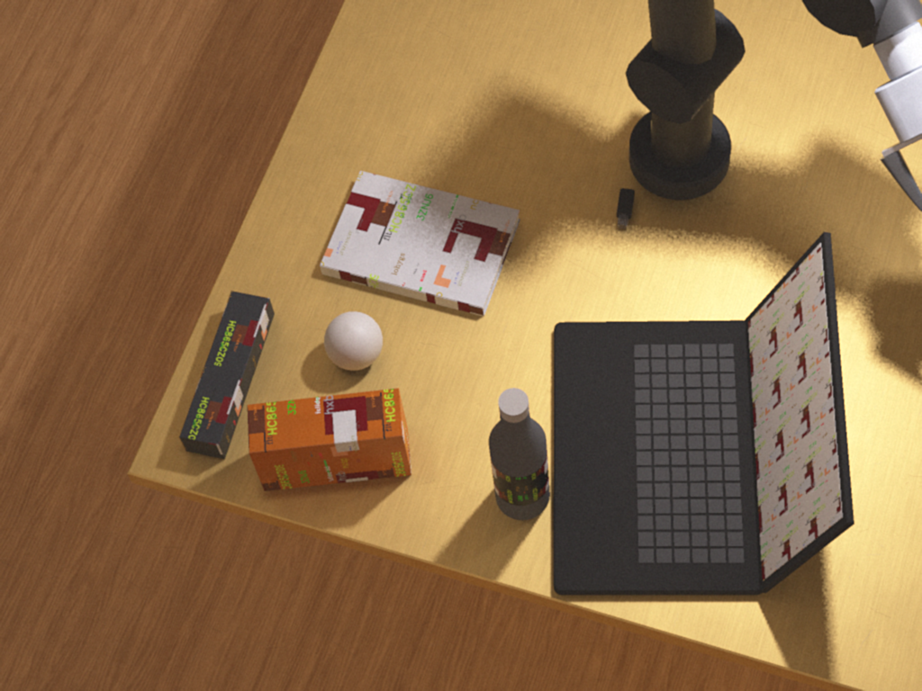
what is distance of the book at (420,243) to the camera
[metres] 2.15 m.
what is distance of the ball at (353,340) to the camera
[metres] 2.04 m.
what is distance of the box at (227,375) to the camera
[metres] 2.06 m.
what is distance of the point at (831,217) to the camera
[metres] 2.15 m.
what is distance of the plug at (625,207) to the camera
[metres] 2.16 m.
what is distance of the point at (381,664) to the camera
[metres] 2.70 m.
